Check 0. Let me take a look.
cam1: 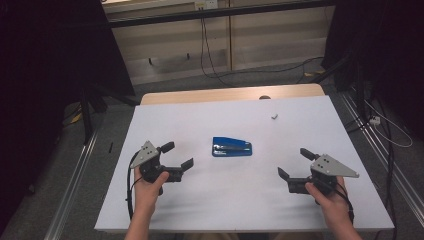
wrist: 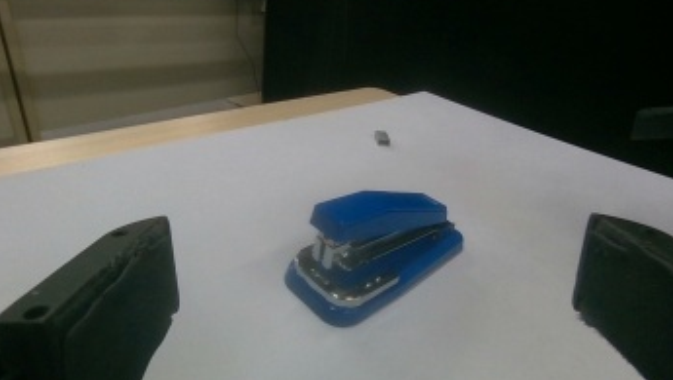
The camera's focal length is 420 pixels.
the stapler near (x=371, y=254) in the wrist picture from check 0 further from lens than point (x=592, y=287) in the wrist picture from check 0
yes
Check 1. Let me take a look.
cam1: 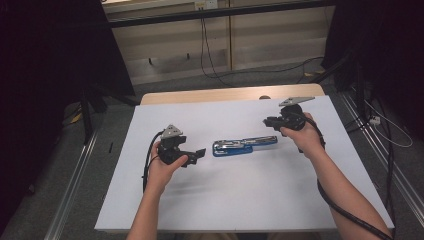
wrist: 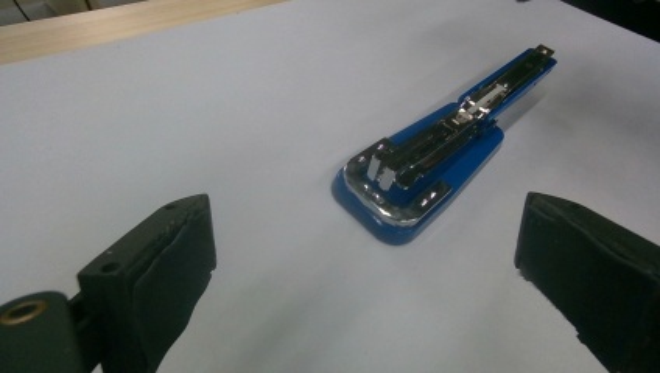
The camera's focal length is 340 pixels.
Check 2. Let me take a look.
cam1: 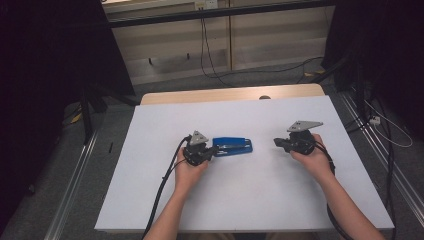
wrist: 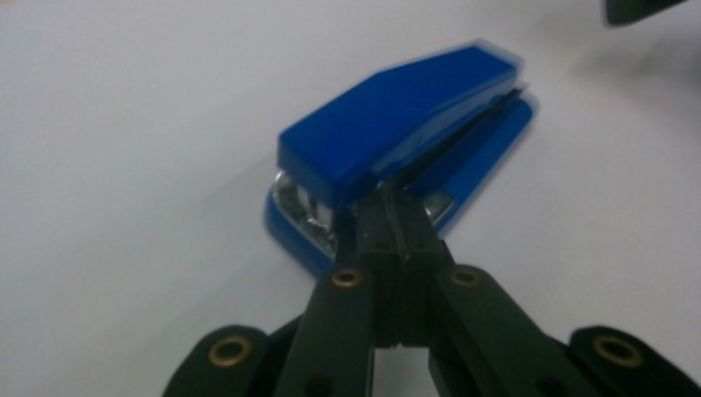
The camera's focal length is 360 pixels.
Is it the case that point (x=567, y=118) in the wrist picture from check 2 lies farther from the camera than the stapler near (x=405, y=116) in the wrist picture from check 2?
yes
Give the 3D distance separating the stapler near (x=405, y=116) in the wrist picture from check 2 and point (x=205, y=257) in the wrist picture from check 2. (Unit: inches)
3.3 inches
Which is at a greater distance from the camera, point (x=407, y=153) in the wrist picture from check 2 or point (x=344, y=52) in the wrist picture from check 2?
point (x=344, y=52) in the wrist picture from check 2
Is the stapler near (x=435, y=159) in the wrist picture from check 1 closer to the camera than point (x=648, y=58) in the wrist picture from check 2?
yes
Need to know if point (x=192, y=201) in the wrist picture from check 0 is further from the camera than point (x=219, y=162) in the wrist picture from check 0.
no
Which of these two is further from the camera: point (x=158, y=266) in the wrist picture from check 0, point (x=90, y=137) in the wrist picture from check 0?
point (x=90, y=137) in the wrist picture from check 0
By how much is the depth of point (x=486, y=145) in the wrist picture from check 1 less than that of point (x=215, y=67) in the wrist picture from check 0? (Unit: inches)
58.9 inches
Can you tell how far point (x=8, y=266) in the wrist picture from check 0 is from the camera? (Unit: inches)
9.5 inches
